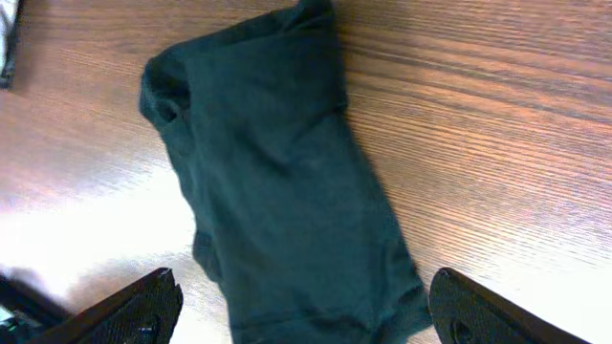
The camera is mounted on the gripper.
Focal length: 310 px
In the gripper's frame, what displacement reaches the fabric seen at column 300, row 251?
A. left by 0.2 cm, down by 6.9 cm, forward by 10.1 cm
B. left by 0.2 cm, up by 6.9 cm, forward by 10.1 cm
A
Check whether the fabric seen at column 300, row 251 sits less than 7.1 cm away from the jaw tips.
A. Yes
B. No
B
